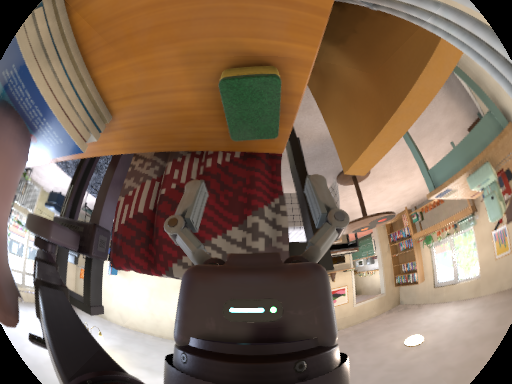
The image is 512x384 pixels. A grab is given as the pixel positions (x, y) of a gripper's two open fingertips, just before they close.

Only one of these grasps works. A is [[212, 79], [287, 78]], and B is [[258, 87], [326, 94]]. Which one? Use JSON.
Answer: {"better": "A", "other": "finger_hits_object"}

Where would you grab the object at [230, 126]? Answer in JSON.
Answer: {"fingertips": [[218, 104], [286, 100]]}

